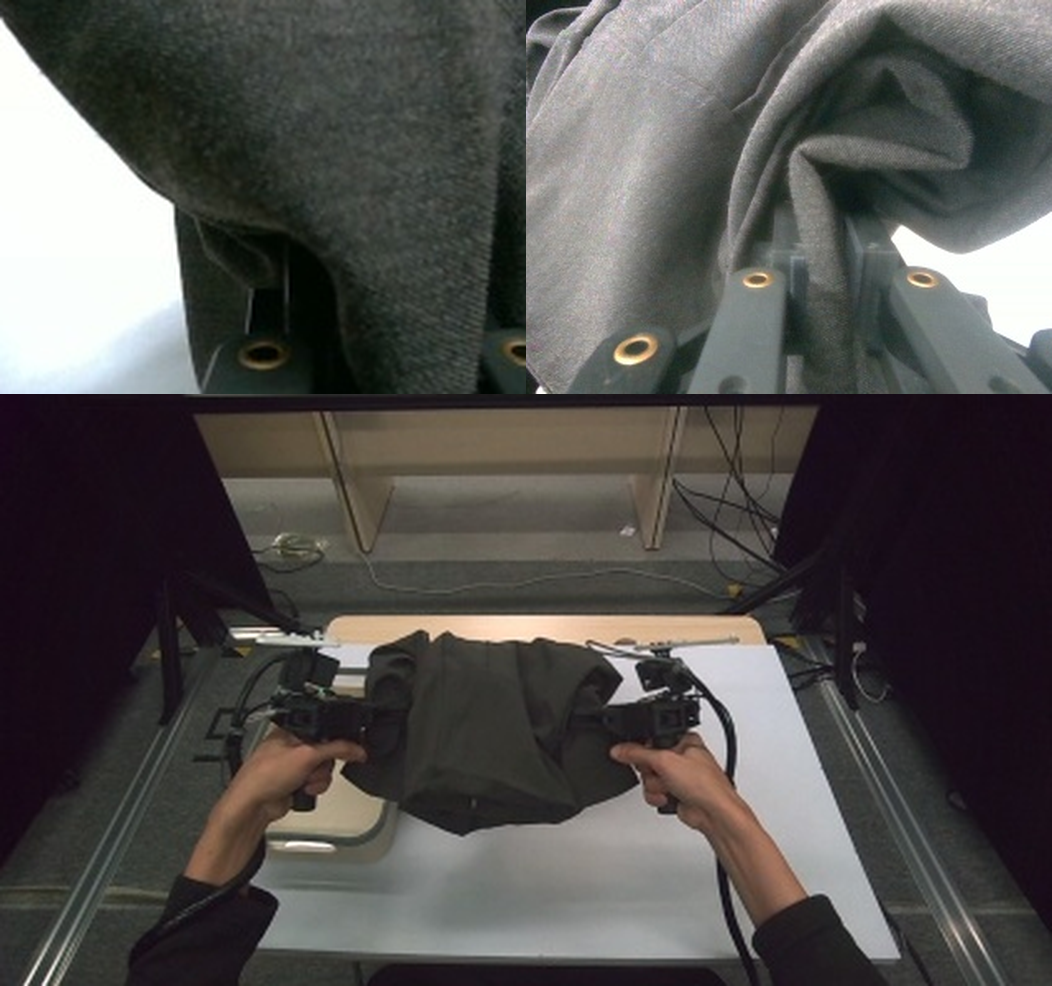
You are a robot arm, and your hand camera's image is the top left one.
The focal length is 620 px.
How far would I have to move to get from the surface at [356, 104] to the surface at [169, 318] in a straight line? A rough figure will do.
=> Just about 272 mm.
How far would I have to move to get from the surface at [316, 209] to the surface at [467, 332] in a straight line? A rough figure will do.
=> Just about 22 mm.
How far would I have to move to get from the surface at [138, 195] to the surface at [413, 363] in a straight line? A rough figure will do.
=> Just about 307 mm.
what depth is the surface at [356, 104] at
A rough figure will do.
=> The surface at [356, 104] sits about 67 mm away.
